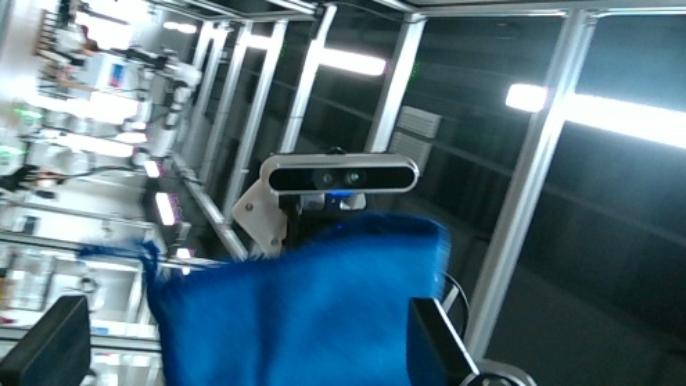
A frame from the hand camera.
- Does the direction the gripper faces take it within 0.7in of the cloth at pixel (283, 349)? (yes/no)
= no
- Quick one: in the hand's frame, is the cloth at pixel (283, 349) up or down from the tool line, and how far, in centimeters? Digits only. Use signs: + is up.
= -4.2
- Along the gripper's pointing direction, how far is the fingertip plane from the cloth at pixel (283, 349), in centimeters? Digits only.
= 6.8
